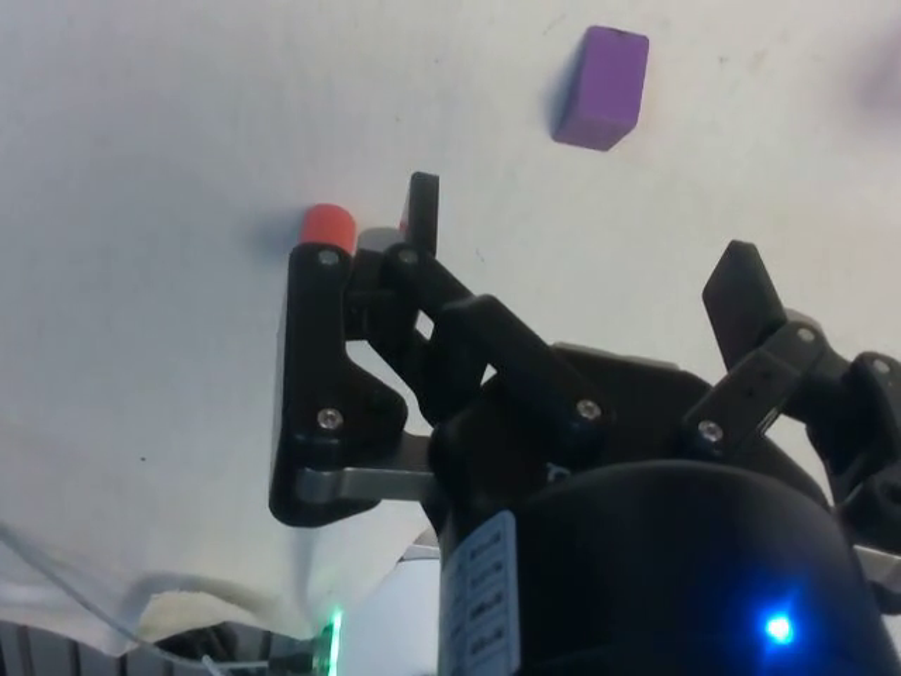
- Is the block at column 601, row 111 more than 53 mm in width?
- nope
- How long is the block at column 601, row 111 in reality?
- 55 mm
